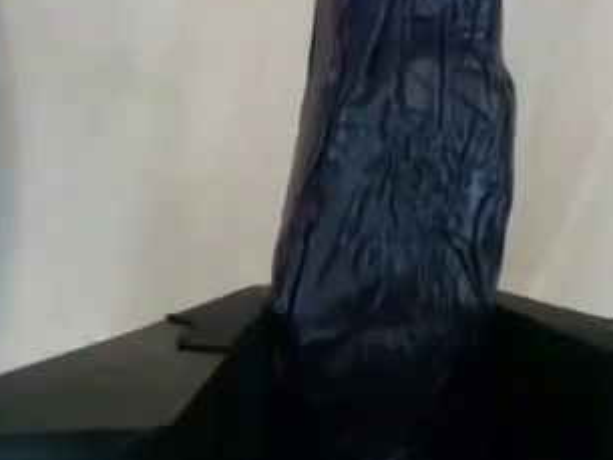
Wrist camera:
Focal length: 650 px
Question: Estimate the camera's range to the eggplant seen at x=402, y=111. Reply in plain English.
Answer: Maybe 8.8 cm.

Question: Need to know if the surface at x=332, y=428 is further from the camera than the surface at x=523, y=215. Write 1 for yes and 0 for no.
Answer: 0

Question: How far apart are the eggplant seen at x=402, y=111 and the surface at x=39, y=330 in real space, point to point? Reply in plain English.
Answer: Around 12.1 cm, point to point.

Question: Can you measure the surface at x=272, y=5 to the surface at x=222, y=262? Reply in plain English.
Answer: Roughly 6.8 cm.

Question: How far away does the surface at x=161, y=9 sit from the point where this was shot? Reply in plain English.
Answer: Roughly 16.7 cm.

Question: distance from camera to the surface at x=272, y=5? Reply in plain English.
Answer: Its depth is about 16.7 cm.

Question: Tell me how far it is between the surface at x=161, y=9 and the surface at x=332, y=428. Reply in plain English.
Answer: About 12.2 cm apart.

